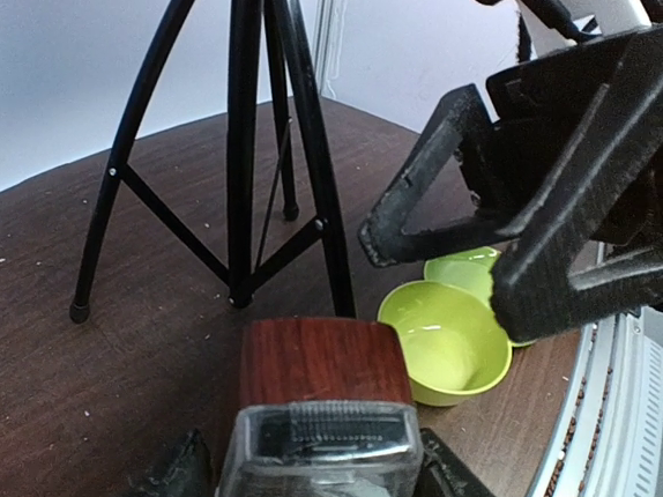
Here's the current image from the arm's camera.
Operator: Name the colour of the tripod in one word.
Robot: Black
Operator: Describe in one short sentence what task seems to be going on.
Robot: A robot gripper seems to be handling a reddish-brown object with a clear front above a table.
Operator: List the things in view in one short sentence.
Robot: In view are a black tripod, green bowls, a reddish-brown object with a clear front, black robot grippers and a dark brown tabletop.
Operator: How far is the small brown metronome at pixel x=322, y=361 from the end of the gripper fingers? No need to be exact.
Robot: Estimated at 3 centimetres.
